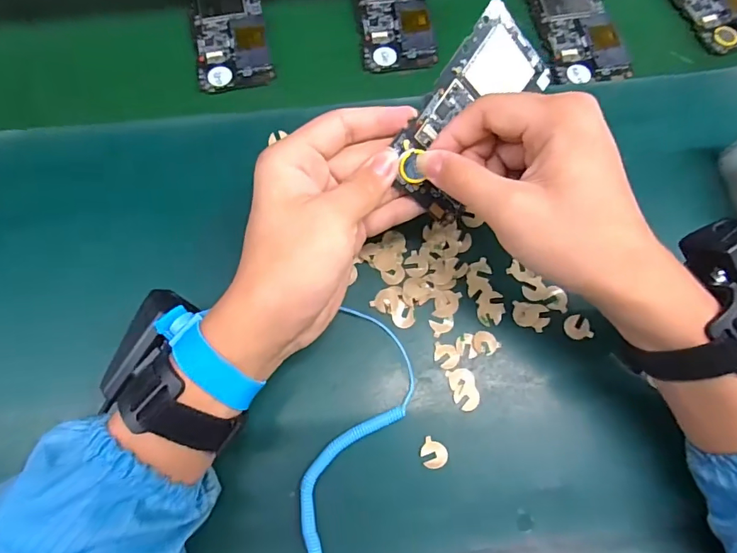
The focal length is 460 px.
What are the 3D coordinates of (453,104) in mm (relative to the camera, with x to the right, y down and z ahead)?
(52, -106, 284)

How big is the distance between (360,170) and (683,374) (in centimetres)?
20.9

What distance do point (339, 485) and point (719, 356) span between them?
226 millimetres

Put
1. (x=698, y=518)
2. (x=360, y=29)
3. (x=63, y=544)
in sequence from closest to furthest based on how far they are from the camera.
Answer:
(x=63, y=544) < (x=698, y=518) < (x=360, y=29)

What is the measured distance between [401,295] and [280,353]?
11.1 centimetres

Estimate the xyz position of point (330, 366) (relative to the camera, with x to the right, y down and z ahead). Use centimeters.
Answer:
(-2.7, 6.3, 31.9)

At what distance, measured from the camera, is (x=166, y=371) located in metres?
0.23

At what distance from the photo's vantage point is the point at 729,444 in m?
0.25

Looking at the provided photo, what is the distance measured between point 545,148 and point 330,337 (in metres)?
0.18

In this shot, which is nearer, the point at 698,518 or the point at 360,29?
the point at 698,518

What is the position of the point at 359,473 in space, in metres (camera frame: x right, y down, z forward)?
(-0.006, 0.130, 0.300)

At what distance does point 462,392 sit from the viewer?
315 mm

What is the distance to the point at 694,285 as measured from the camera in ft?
0.79

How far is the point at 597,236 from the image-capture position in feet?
0.74

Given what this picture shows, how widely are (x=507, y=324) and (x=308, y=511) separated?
0.608ft

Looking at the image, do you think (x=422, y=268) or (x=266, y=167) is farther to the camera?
(x=422, y=268)

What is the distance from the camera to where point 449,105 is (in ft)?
0.93

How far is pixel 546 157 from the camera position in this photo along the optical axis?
0.763ft

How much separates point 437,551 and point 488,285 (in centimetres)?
17.9

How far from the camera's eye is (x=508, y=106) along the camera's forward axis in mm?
242

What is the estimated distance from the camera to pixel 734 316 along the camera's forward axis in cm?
22.7

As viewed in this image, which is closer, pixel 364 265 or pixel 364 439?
pixel 364 439

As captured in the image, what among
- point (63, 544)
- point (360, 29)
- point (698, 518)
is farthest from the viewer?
point (360, 29)
